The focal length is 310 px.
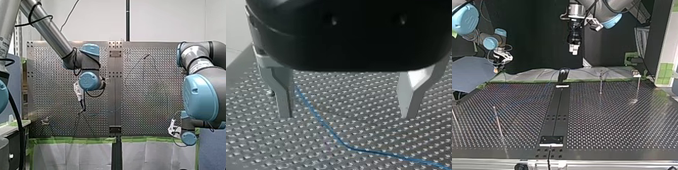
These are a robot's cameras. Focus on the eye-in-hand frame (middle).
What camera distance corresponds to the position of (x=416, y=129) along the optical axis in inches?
24.02

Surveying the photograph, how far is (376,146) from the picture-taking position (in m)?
0.569

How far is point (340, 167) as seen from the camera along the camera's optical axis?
522 millimetres

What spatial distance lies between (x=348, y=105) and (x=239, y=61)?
10.96 inches

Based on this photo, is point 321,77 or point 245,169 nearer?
point 245,169

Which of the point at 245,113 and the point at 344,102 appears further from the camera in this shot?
the point at 344,102

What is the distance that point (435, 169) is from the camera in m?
0.542

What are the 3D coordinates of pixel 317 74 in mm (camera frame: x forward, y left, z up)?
(714, 49, 25)

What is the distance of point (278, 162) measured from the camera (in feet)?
1.688

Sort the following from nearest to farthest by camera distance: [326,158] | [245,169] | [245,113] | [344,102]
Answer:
1. [245,169]
2. [326,158]
3. [245,113]
4. [344,102]

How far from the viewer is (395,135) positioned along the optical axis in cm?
59.1

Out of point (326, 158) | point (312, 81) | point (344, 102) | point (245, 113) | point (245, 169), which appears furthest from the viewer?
point (312, 81)

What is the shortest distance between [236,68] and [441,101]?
45.9cm

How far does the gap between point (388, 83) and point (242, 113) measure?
327mm

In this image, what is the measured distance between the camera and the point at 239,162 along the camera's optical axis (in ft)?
1.663

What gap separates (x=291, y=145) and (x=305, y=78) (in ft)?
0.632

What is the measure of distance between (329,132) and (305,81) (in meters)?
0.157

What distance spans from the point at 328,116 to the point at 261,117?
5.17 inches

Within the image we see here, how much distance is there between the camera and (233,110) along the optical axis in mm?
597

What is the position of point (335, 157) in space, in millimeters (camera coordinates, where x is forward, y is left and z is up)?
(537, 7, -126)

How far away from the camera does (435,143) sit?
58.7 cm

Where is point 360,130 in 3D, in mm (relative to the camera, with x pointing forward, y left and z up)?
(593, -41, -87)
